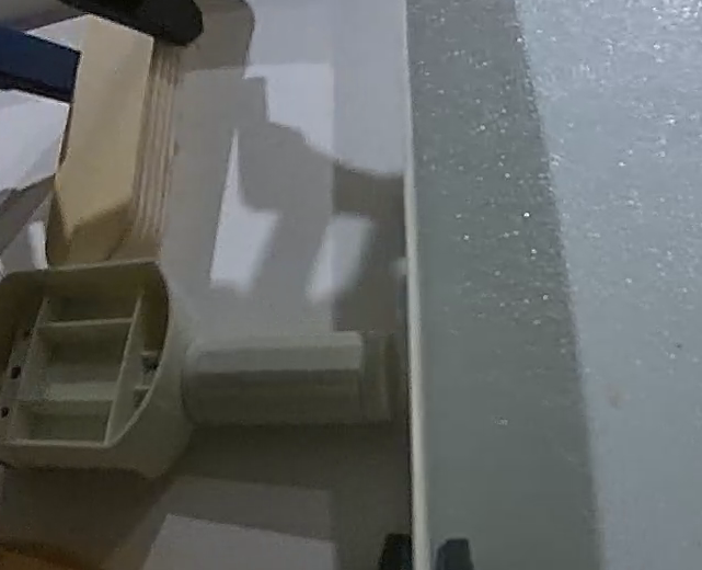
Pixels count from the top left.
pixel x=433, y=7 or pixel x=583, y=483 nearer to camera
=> pixel x=583, y=483
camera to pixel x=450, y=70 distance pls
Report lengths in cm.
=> 23.9 centimetres
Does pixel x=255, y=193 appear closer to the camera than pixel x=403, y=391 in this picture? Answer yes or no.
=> no
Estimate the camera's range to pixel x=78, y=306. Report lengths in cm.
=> 19.7 centimetres
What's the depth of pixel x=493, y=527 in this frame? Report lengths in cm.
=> 16.7 centimetres
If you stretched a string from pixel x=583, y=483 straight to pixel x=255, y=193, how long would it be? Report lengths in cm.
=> 11.8 centimetres
